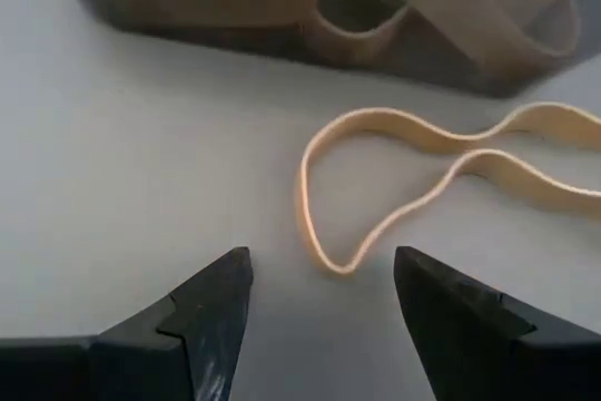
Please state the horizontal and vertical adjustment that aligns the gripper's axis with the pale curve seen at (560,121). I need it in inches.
right: 3.4 in / up: 1.5 in
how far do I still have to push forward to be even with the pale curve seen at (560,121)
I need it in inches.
about 1.5 in
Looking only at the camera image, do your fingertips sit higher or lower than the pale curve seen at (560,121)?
lower
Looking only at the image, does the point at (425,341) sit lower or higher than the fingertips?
lower
